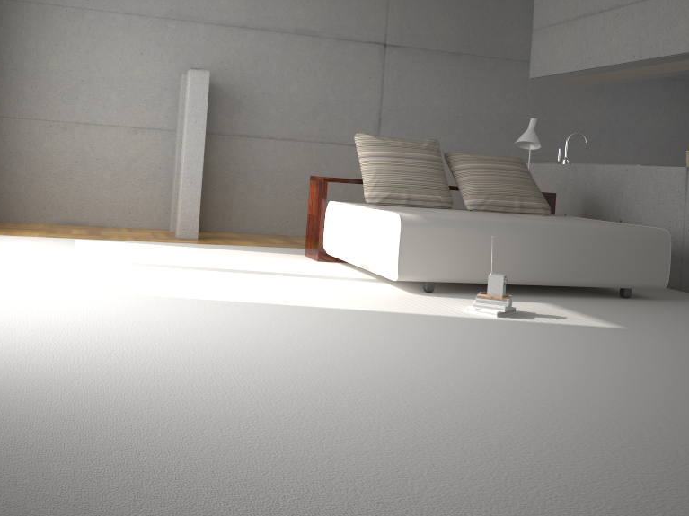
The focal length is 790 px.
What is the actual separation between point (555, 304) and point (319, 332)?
7.00ft

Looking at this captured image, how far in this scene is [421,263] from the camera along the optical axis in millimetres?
5285

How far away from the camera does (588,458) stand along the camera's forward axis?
7.84 ft

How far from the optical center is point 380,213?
5533 mm

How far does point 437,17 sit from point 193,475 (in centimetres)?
825

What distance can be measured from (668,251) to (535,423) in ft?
12.1

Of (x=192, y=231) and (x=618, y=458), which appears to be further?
(x=192, y=231)

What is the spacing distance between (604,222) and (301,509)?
5135 mm

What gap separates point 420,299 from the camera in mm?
5116

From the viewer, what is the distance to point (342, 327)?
398 centimetres

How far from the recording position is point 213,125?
867 cm

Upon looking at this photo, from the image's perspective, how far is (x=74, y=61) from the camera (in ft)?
26.6

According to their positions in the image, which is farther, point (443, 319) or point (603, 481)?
point (443, 319)

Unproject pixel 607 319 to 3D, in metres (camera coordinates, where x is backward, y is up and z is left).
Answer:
(-4.93, -0.36, -1.58)

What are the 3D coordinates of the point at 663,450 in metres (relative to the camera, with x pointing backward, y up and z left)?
(-2.53, -0.57, -0.96)

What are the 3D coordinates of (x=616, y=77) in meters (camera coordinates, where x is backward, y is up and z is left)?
(-8.29, 1.89, -2.85)

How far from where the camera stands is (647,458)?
7.99 feet

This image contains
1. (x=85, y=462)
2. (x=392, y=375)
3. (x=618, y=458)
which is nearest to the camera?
(x=85, y=462)

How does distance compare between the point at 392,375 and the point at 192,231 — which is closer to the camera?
the point at 392,375

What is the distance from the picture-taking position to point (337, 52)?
29.6ft

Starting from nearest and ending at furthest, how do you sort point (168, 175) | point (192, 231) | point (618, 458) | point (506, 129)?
point (618, 458), point (192, 231), point (168, 175), point (506, 129)

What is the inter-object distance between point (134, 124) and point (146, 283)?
158 inches

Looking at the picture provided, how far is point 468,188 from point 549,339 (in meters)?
2.81
